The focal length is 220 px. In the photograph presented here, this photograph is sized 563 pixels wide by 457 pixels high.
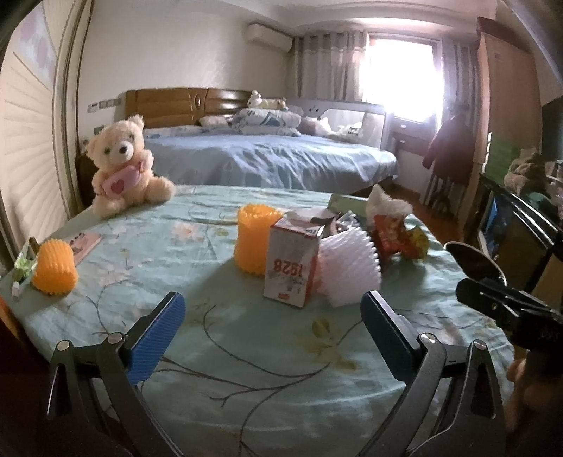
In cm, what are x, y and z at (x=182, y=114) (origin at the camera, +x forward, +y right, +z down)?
(214.7, -103.8, -137.2)

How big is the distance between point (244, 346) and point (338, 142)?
2.11 meters

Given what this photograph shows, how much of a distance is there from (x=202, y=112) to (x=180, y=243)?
8.517 ft

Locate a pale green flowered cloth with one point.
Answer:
(246, 352)

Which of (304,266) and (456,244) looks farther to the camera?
(456,244)

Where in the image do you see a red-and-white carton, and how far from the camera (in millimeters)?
[290, 264], 209 millimeters

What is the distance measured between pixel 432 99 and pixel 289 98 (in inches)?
74.43

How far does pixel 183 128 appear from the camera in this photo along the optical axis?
2.00 meters

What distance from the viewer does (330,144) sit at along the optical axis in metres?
1.66

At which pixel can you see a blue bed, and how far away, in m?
(267,158), 0.696 m

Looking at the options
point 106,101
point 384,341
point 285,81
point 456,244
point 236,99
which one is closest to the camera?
point 384,341

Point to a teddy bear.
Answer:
(121,165)

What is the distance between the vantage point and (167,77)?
6.111 ft

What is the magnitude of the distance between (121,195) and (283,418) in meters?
0.47

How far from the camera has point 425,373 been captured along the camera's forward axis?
0.144 feet

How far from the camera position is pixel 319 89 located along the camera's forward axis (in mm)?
2722

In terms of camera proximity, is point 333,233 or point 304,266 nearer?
point 304,266

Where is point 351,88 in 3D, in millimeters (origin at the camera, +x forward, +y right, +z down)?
(2368, 1100, -1955)

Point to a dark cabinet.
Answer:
(517, 225)

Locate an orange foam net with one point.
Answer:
(255, 237)

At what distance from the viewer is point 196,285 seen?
0.794 feet

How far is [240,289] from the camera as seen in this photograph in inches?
9.55

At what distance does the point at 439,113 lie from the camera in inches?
66.32
